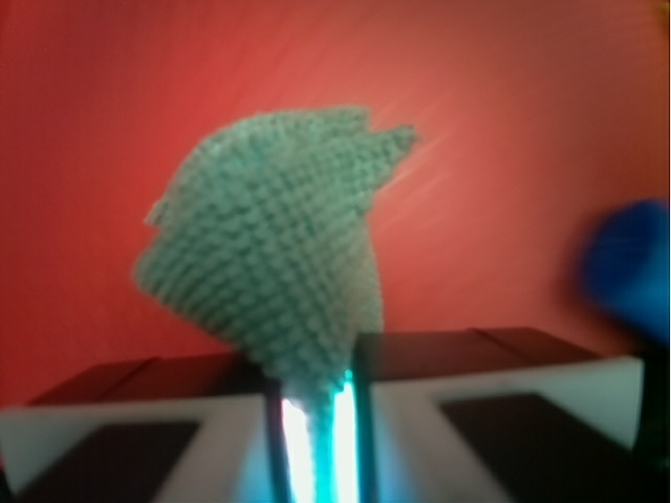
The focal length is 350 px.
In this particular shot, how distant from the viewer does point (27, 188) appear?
0.11 metres

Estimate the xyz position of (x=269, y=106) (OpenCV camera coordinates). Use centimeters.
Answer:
(-1.5, -4.7, 10.7)

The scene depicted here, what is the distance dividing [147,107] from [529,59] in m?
0.12

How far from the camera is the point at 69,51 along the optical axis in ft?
0.35

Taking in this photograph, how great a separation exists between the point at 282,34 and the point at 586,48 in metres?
0.10

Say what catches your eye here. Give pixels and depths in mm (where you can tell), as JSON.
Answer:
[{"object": "red tray", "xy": [94, 114], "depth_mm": 107}, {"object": "cloth", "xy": [278, 253]}]

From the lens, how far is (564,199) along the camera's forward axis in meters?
0.11

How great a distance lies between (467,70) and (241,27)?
73 mm

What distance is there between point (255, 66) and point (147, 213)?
58 mm

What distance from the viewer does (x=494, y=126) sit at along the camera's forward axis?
0.11 metres

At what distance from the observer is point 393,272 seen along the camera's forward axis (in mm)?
111

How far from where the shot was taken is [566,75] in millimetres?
107

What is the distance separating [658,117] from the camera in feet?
0.35

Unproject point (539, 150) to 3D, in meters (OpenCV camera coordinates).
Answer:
(0.072, -0.035, 0.109)

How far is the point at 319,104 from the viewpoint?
10.7 cm
